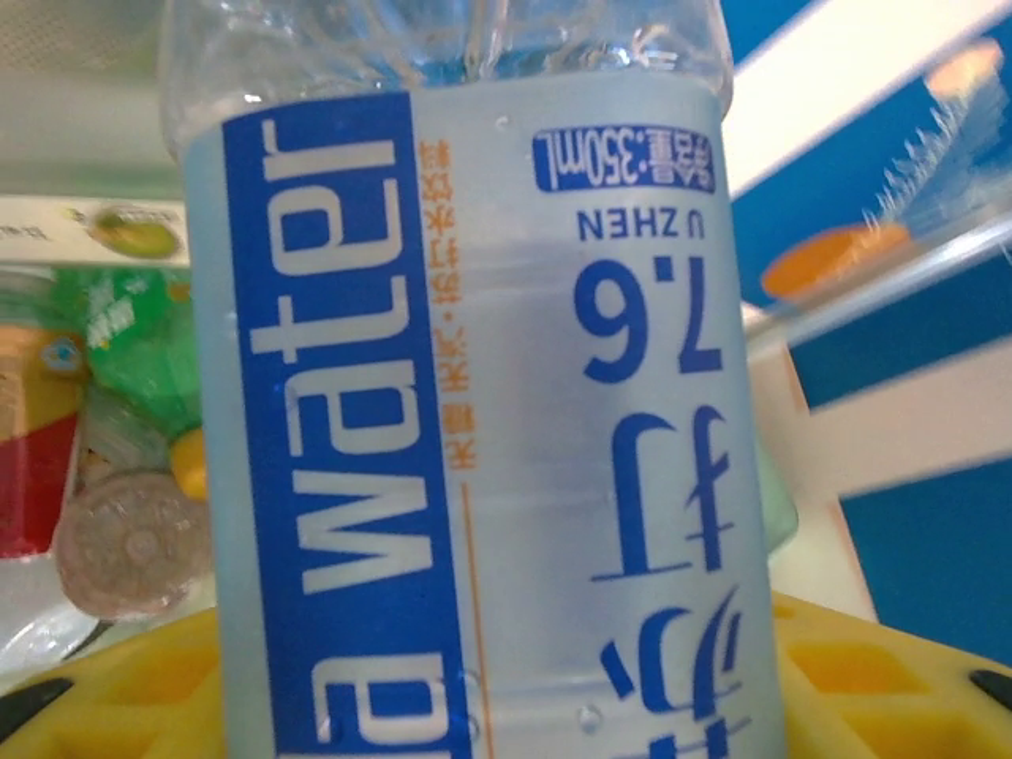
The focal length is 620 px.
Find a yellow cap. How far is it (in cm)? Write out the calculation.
Location: (187, 449)
Edge pixels: (188, 432), (188, 497)
Apparent size = 497 - 432 = 65 px
True size ~ 2.5 cm
Distance from the camera = focal length * true size / apparent size = 620 * 2.5 / 65 = 23.8 cm
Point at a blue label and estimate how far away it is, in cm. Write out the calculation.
Location: (324, 214)
Edge pixels: (249, 442), (438, 425)
Apparent size = sqrt((438 - 249)**2 + (442 - 425)**2) = 190 px
True size ~ 1.8 cm
Distance from the camera = focal length * true size / apparent size = 620 * 1.8 / 190 = 5.9 cm
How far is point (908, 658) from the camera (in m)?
0.07
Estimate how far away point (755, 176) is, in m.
0.58
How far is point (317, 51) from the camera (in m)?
0.06
